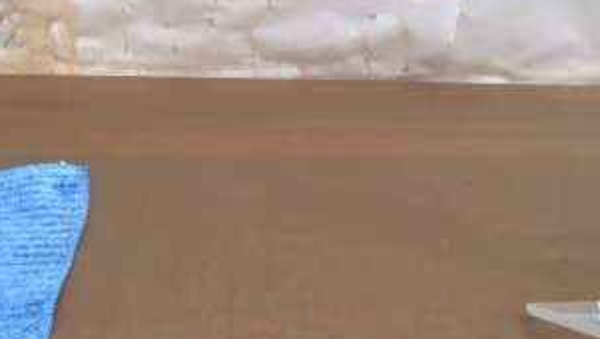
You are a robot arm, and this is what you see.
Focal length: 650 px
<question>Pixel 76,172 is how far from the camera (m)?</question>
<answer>0.423 m.</answer>
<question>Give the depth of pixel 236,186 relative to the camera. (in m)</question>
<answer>0.451 m.</answer>
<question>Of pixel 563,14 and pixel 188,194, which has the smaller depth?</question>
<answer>Pixel 188,194.</answer>
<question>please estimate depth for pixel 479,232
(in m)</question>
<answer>0.432 m.</answer>
